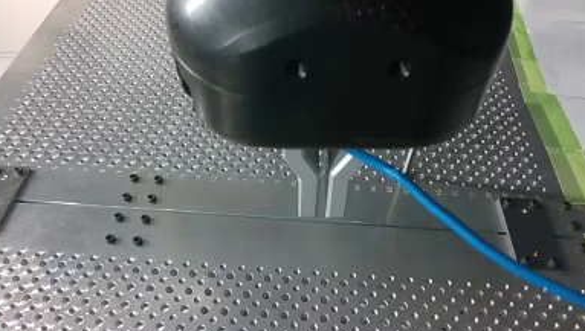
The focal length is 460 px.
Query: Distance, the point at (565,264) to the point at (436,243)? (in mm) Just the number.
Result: 138
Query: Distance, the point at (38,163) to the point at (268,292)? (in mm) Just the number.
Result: 342
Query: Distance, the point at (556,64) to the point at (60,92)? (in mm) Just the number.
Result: 778
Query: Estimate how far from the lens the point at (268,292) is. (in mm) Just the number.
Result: 476
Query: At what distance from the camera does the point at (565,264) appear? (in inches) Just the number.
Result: 19.9
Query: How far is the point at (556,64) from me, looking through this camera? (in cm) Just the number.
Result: 77.1
